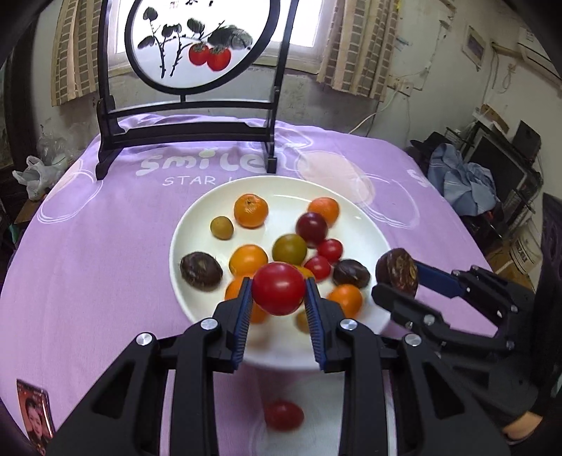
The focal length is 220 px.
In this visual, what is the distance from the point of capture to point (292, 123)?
100.1 centimetres

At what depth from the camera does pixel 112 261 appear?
0.203 m

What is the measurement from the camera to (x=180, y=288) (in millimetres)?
173

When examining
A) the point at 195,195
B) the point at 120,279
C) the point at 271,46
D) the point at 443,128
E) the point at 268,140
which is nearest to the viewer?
the point at 120,279

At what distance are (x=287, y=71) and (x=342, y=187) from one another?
0.772 m

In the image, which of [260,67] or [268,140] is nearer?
[268,140]

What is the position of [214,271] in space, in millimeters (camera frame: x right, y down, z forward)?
(-60, 39, 197)

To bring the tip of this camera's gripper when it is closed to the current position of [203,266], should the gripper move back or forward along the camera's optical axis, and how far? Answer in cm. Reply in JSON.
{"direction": "forward", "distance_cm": 6.3}

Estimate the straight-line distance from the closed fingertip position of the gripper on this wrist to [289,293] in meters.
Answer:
0.021

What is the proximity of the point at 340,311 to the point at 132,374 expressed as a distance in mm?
88

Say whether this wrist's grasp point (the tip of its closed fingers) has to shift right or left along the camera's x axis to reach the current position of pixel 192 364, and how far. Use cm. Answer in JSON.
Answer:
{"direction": "left", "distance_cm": 2.6}

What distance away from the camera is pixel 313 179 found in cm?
37.7

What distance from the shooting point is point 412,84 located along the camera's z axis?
0.831m

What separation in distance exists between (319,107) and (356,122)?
230mm

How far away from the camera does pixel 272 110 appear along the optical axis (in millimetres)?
353

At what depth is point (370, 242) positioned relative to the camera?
0.272 meters

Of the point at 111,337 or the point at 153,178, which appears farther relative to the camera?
the point at 153,178

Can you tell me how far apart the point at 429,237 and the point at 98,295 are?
1.658 feet

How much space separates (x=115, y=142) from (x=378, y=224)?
0.528 m

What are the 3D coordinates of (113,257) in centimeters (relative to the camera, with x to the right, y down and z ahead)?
(-20.0, 3.2, 20.8)

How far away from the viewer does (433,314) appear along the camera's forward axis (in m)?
0.095

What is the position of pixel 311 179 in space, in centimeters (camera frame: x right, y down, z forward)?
(6.1, -9.2, 37.6)

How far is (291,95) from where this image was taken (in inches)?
34.88

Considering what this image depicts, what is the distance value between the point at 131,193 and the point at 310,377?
1.131ft

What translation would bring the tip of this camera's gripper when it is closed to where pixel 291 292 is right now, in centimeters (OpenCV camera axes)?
(0.8, -0.2, -1.9)

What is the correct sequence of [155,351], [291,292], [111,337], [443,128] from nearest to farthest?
[155,351], [291,292], [111,337], [443,128]
